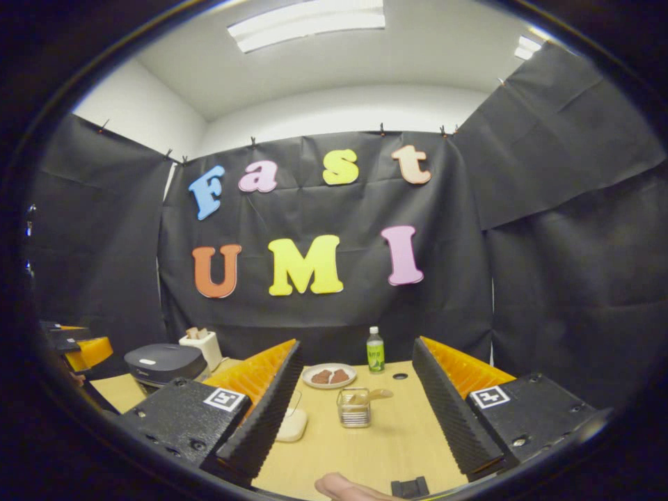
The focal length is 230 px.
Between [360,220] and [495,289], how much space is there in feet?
2.59

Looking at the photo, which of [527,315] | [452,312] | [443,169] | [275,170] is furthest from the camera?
[275,170]

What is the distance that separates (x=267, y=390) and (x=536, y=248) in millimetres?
1005

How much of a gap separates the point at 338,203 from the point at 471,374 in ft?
3.56

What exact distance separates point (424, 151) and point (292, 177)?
2.576ft

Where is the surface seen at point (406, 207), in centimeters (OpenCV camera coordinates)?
(35.8, -24.5, 106.2)

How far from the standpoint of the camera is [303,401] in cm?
51.1

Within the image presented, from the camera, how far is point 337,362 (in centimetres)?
92.5

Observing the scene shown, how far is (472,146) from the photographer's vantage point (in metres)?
0.97

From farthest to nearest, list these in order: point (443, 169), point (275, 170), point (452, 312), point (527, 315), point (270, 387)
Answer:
point (275, 170), point (443, 169), point (452, 312), point (527, 315), point (270, 387)

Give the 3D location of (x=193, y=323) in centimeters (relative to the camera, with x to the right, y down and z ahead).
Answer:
(-76.3, 43.6, 96.8)

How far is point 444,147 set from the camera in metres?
1.08

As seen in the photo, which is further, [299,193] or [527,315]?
[299,193]

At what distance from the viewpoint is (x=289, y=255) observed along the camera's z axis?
106.5 centimetres

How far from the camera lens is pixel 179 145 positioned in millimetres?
1650

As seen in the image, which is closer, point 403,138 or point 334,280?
point 334,280

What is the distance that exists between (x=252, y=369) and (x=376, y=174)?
1.20 meters

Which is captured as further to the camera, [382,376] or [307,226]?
[307,226]

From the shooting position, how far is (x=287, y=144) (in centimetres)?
120.6

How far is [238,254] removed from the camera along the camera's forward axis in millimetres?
1066

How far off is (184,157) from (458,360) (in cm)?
181.8

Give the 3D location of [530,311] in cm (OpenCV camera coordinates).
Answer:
(81.6, 28.7, 63.1)

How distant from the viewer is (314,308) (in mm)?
997
